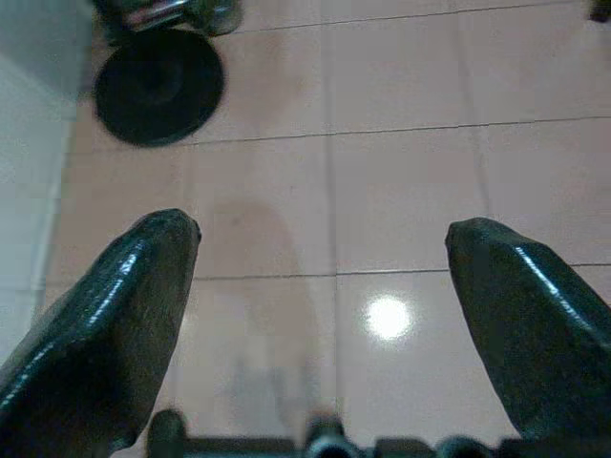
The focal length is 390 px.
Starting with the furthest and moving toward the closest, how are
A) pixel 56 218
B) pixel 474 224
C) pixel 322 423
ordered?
1. pixel 56 218
2. pixel 322 423
3. pixel 474 224

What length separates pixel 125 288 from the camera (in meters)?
0.064

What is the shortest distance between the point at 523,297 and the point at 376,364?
645 millimetres

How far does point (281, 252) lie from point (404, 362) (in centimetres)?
29.5

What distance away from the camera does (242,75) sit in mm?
892

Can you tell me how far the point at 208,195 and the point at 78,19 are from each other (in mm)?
549

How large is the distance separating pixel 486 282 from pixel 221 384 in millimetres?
685

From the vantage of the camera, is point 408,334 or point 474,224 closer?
point 474,224

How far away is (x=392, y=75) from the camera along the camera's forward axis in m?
0.843

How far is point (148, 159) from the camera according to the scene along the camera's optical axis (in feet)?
2.783

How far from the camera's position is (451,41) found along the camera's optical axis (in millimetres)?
856

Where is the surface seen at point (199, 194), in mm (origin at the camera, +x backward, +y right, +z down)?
(-811, -218, -63)

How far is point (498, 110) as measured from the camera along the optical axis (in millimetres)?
805

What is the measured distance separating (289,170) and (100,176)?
0.415 meters

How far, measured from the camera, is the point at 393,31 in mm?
879

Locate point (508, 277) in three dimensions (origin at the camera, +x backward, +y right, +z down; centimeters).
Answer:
(-7.3, 3.8, 1.0)

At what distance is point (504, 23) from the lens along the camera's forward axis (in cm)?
86.2

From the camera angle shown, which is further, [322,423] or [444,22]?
[444,22]

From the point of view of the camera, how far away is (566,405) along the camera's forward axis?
62 mm

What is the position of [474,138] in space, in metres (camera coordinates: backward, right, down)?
(-0.786, 0.345, -0.173)

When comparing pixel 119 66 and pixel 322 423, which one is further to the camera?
pixel 119 66

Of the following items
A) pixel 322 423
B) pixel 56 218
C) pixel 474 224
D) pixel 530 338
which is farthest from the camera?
pixel 56 218

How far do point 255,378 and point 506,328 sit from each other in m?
0.668
